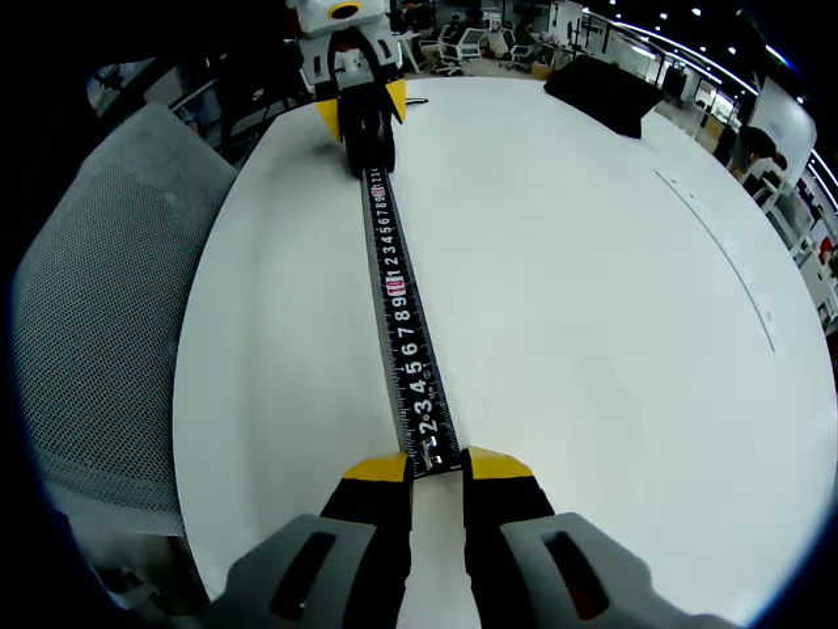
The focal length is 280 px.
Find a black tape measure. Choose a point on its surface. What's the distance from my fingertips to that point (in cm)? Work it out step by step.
Where the fingertips would meet: at (436, 449), depth ≈ 12.5 cm
Black tape measure: at (417, 393), depth ≈ 12.7 cm
Ahead = object depth - fingertip depth = 12.7 - 12.5 = 0.2 cm
Right of the fingertips ≈ -0.9 cm
Down from the fingertips ≈ -2.8 cm
Straight-line distance = sqrt(ahead^2 + right^2 + down^2) = sqrt(0.2^2 + (-0.9)^2 + (-2.8)^2) = 2.9 cm
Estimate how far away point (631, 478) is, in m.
0.110
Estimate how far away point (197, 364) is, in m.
0.155
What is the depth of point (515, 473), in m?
0.085
